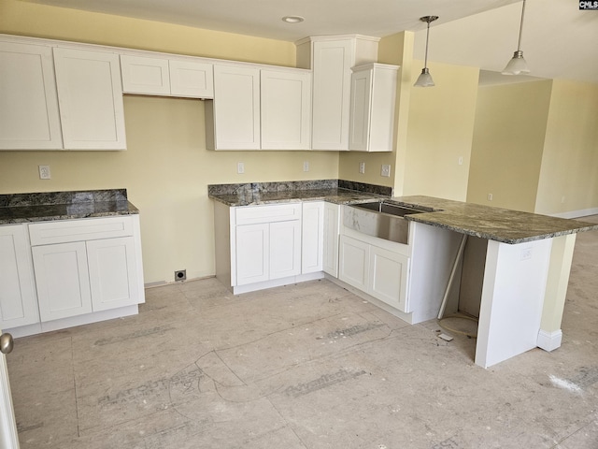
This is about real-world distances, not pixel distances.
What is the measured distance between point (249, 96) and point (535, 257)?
2.65 meters

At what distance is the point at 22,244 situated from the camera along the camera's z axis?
2.74 m

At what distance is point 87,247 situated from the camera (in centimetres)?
295

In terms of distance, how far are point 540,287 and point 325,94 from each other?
252cm

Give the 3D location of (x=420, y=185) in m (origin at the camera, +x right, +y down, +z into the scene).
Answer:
(1.54, -0.49, 5.06)

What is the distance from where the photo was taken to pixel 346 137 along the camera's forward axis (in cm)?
399

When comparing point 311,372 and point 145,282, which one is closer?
point 311,372

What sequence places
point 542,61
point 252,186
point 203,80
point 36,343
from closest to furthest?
point 36,343
point 203,80
point 252,186
point 542,61

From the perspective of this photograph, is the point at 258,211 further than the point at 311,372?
Yes

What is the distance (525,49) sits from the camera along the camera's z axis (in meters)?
4.57

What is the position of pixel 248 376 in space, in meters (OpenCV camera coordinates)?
(-0.32, 0.95, 2.47)

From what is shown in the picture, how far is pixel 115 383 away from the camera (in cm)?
239

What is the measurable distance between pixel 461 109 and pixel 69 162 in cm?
449

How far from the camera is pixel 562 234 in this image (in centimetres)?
247

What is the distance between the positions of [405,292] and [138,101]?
9.15 feet

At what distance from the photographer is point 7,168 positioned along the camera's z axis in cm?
309

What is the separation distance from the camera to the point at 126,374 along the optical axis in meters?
2.47

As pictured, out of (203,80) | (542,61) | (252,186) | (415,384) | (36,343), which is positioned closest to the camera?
(415,384)

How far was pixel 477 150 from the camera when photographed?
295 inches

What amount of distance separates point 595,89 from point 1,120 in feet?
28.9

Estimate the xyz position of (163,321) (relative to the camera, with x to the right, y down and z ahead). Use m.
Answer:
(-1.09, 0.78, 3.18)

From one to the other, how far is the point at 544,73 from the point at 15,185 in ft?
22.4

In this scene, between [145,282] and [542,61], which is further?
[542,61]
